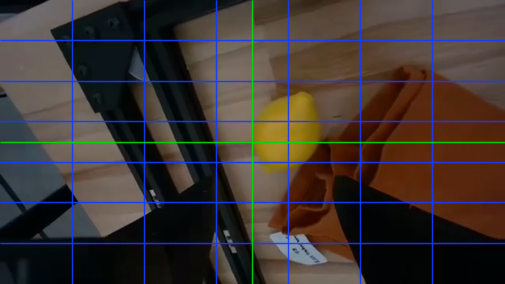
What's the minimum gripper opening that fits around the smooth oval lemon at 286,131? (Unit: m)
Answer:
0.043 metres
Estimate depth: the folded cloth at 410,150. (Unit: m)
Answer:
0.156 metres
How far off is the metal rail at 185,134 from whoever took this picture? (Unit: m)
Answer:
0.187 metres
